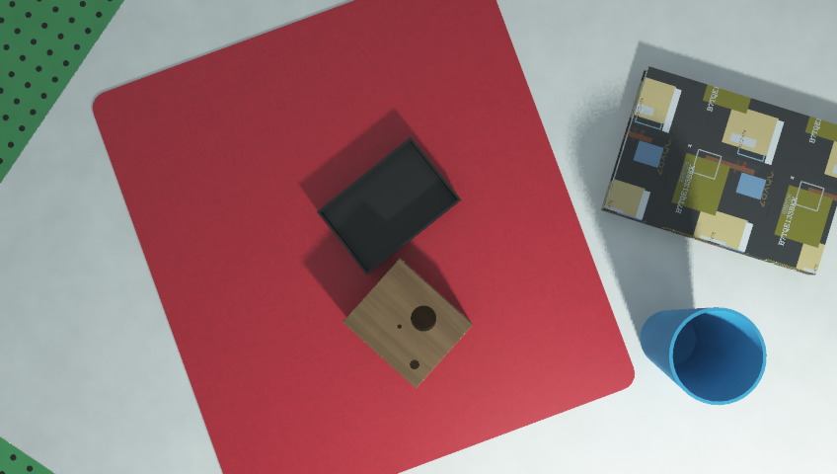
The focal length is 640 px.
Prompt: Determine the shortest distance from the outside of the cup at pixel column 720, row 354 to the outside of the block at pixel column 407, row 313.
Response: 16.8 cm.

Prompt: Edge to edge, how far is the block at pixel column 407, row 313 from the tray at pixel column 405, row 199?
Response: 0.7 cm.

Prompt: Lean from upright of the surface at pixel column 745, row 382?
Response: 7°.

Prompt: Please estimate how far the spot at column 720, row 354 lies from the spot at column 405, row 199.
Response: 33.5 cm.

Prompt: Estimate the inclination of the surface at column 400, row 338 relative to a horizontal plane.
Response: 0°.

